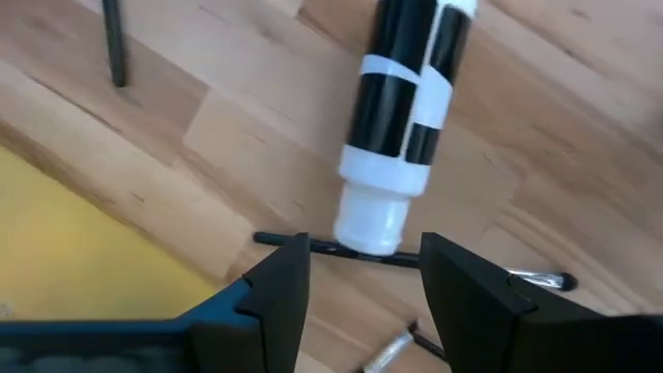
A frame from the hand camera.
Q1. Relative to the camera, where is the thin dark paintbrush? Axes are x forward, y right, z down; units are millimetres.
A1. (158, -6, 29)

